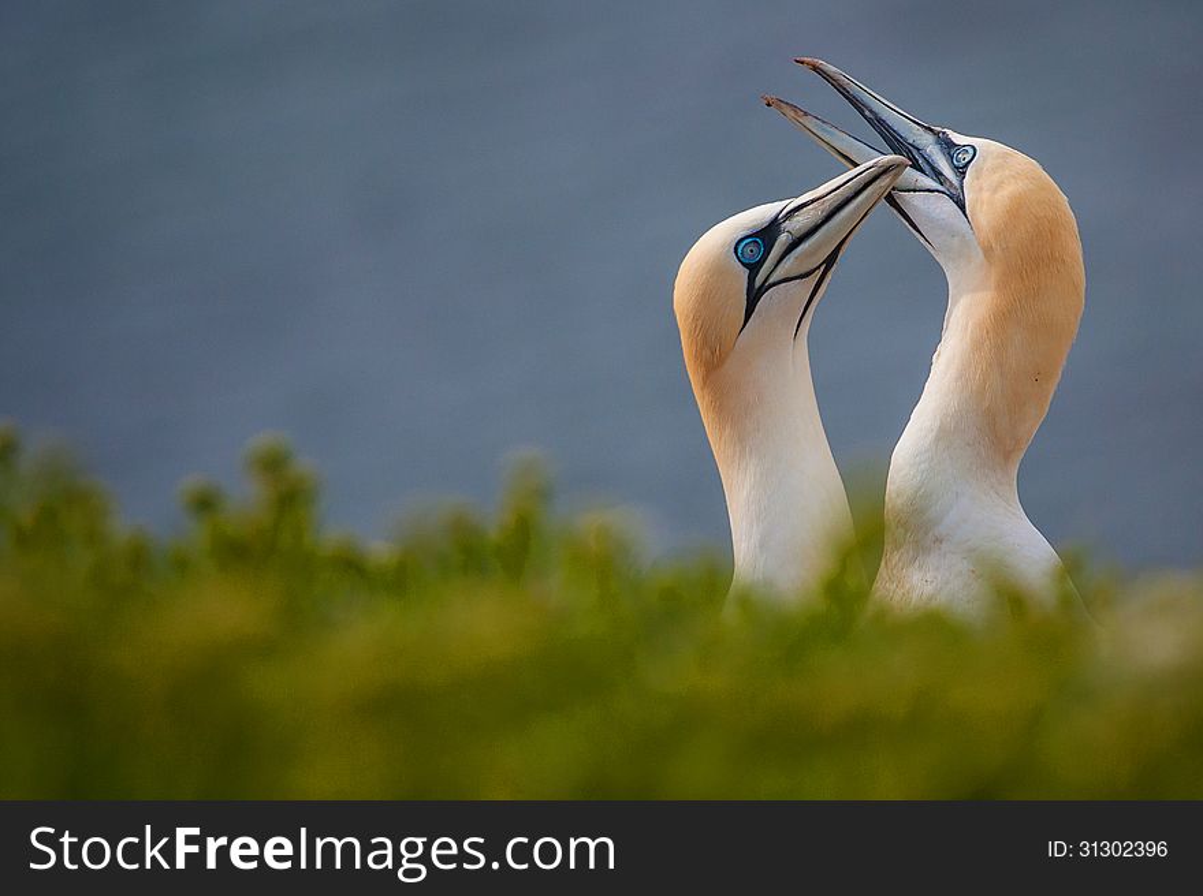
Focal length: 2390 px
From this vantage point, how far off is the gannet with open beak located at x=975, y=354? 145.7 cm
